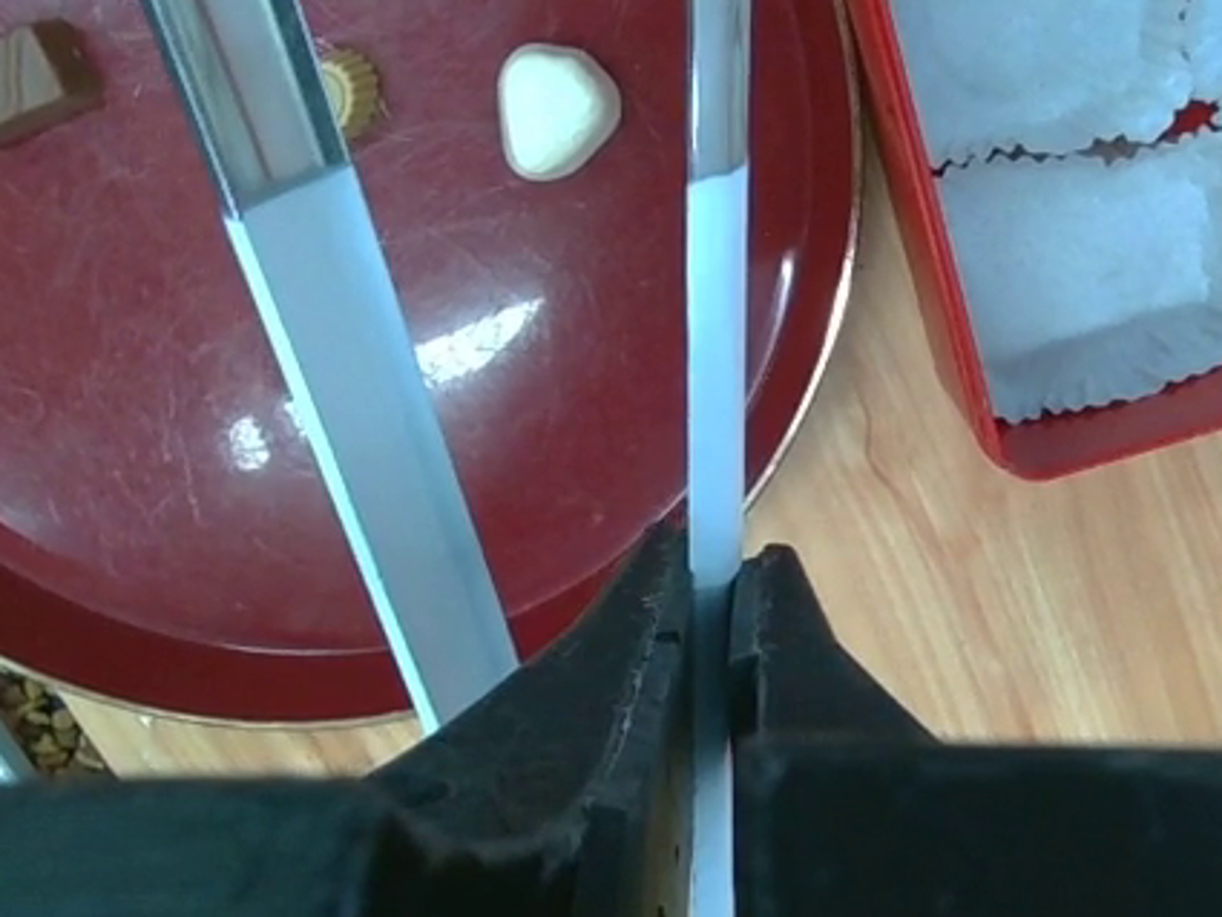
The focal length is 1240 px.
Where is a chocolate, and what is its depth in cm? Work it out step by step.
Pixel: (559, 113)
Edge pixels: (560, 47), (560, 176)
Size in the image = 176 - 47 = 129 px
Real size ≈ 3.1 cm
Depth = focal length * real size / size in the image = 1240 * 3.1 / 129 = 29.8 cm
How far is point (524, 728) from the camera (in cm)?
8.9
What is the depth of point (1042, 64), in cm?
31.6
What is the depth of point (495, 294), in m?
0.328
